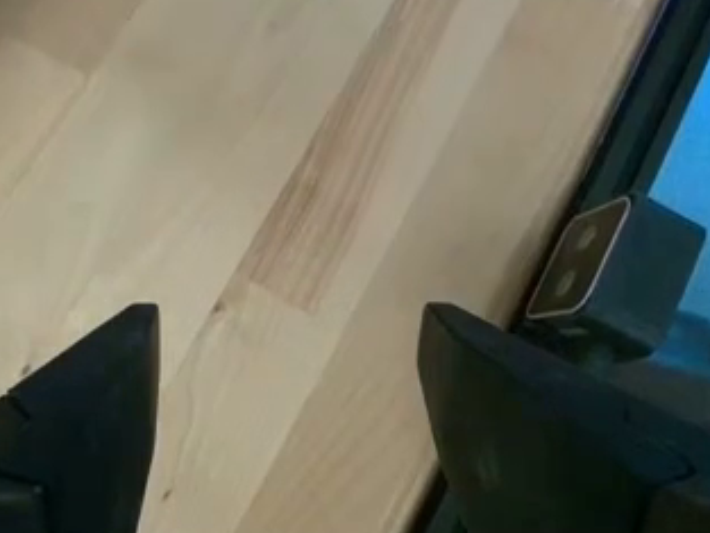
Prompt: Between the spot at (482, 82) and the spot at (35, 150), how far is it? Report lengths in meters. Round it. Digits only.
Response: 0.19

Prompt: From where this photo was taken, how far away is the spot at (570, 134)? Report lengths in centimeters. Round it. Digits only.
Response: 31

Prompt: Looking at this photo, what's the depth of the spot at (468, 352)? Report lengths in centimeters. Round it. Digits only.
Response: 9

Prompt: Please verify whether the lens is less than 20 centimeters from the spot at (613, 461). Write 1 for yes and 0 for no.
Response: 1

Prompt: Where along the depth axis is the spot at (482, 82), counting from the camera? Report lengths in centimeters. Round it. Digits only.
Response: 31

